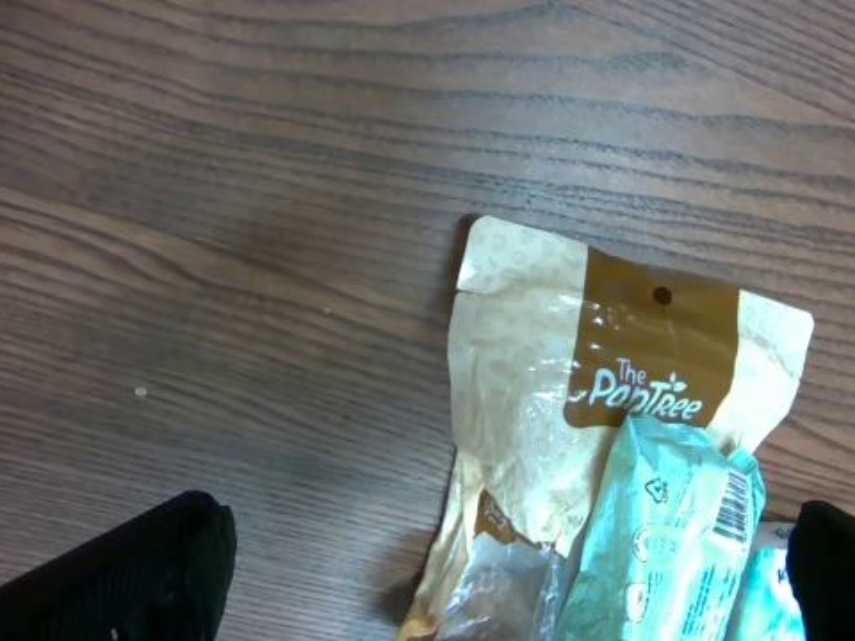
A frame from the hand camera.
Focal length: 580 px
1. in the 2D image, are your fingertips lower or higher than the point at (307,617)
Higher.
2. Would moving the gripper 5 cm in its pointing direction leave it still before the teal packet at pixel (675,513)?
Yes.
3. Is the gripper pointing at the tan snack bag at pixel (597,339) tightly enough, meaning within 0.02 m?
No.
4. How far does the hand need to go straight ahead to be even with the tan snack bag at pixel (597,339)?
~10.7 cm.
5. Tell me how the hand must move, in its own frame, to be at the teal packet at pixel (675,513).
6.0 cm to the right, 7.6 cm down and 8.0 cm forward.
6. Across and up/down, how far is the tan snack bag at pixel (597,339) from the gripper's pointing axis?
3.2 cm to the right and 2.1 cm down.
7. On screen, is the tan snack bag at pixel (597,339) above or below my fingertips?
Above.
